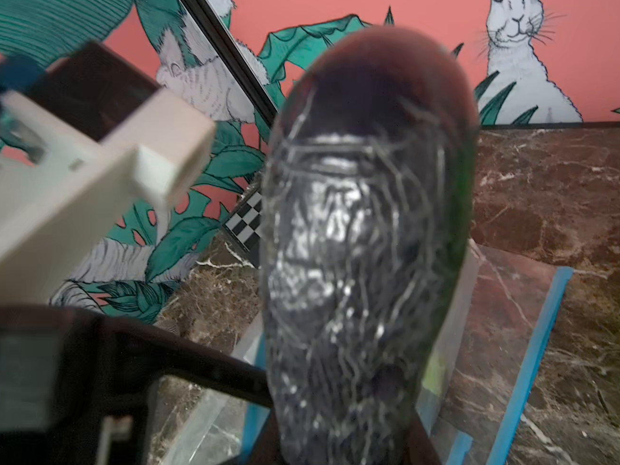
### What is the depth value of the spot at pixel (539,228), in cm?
35.4 centimeters.

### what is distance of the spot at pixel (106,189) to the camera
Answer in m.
0.100 meters.

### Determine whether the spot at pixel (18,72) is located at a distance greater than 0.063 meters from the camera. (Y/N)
Y.

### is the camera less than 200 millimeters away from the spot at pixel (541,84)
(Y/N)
N.

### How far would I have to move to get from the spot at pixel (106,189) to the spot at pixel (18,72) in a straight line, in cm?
4.0 centimeters.

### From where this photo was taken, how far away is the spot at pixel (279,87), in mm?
708 millimeters.

